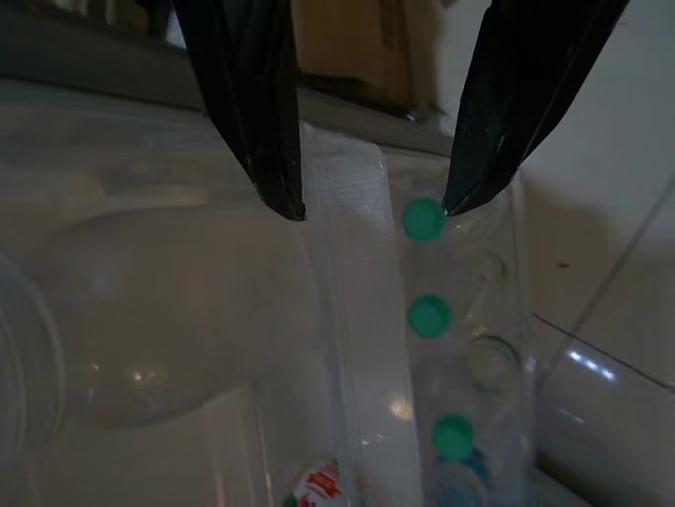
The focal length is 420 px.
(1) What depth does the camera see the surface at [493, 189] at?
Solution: Approximately 3.6 in
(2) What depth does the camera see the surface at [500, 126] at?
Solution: Approximately 3.0 in
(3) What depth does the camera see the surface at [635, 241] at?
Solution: Approximately 19.6 in
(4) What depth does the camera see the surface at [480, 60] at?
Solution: Approximately 3.2 in
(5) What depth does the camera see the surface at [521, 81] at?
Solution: Approximately 2.7 in
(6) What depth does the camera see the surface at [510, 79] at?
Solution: Approximately 2.8 in
